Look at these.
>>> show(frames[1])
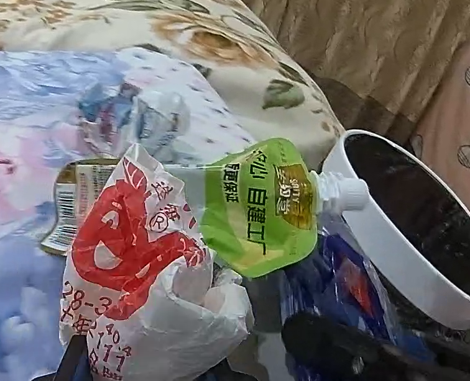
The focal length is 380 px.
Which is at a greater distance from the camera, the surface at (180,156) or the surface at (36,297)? the surface at (180,156)
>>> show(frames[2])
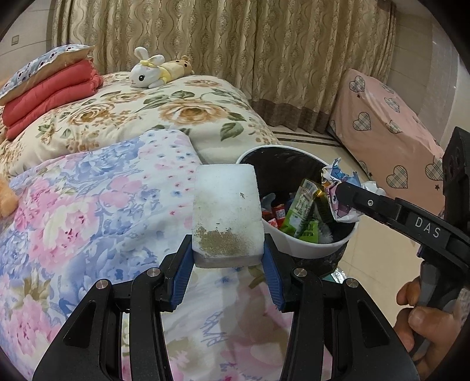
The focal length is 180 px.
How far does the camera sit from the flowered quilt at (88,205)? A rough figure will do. 219 mm
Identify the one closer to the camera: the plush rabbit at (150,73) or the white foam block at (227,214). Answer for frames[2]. the white foam block
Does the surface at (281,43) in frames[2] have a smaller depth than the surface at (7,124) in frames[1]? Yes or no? no
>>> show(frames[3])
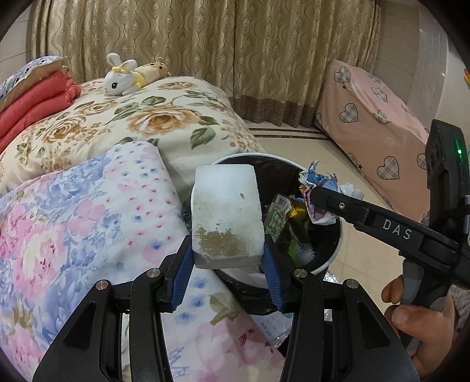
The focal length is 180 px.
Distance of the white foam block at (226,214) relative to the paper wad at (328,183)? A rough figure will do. 113 mm
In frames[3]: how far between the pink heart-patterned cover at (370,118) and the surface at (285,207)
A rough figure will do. 1439 mm
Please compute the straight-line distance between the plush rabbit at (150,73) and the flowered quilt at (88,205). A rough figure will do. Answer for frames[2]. 633 mm
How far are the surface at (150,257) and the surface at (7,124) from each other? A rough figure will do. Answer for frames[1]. 200 mm
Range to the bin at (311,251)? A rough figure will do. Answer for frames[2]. 176 mm
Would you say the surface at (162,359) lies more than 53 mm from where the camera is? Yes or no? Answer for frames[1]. yes
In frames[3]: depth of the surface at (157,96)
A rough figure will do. 489 mm
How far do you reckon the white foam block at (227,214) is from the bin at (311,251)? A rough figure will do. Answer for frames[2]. 121 mm
